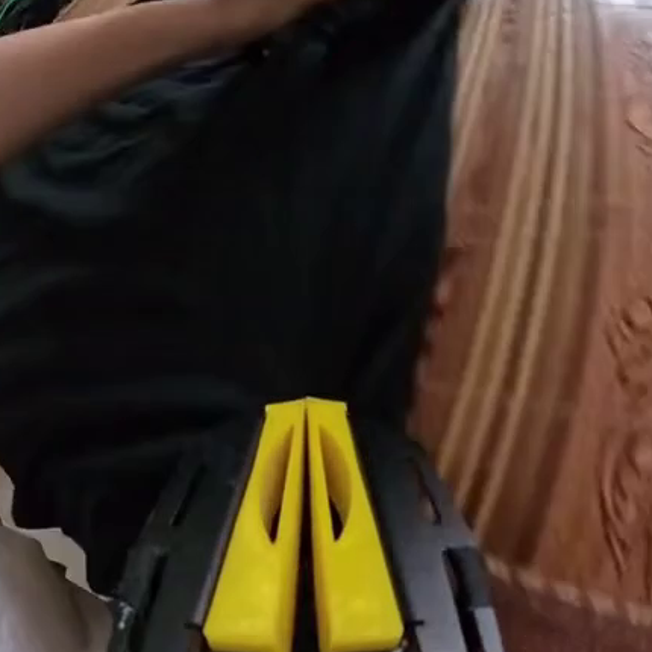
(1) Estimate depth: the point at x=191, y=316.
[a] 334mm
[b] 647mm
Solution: [a] 334mm
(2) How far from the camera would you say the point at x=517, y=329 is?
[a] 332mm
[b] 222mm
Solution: [b] 222mm
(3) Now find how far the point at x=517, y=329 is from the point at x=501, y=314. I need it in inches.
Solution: 0.5in
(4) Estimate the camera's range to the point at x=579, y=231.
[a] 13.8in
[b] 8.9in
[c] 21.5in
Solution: [b] 8.9in
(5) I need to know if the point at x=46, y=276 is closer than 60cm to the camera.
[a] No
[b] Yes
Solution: [b] Yes
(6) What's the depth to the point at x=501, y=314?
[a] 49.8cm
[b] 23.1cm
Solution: [b] 23.1cm
